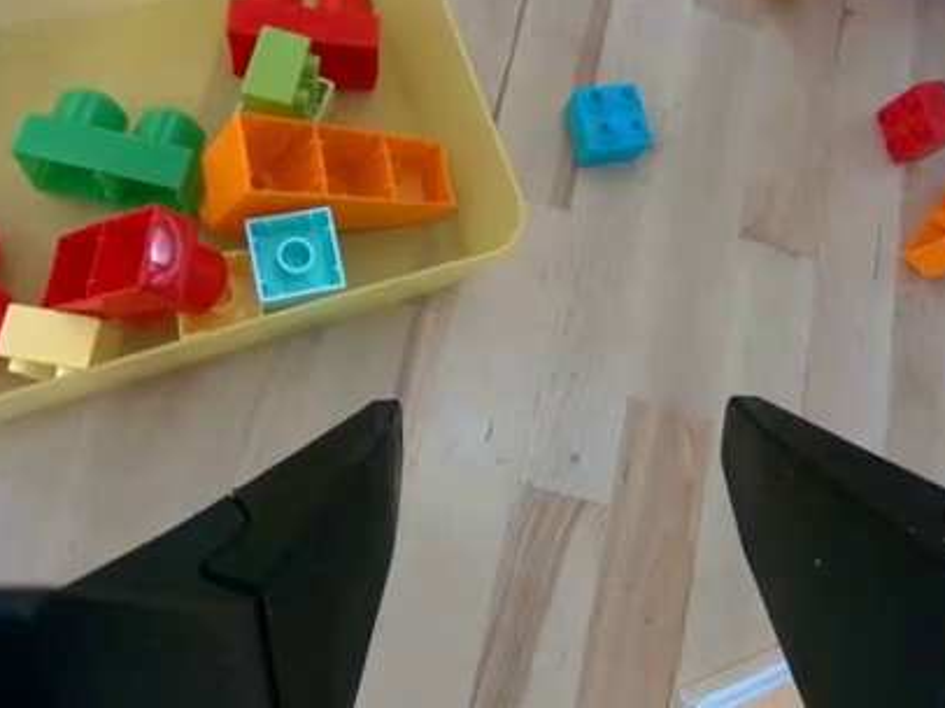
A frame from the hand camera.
Planning a pinch grasp on the green block located at (89, 161): how wide is it in mm? A rough figure will do.
Answer: I'd estimate 40 millimetres.
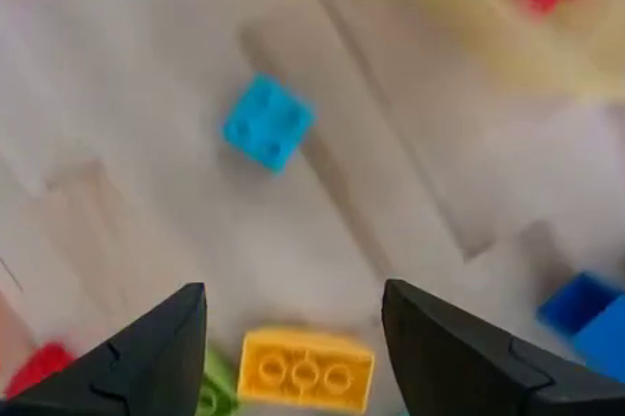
Planning a pinch grasp on the blue block located at (270, 118): how wide is it in mm? A rough figure will do.
Answer: I'd estimate 33 millimetres.
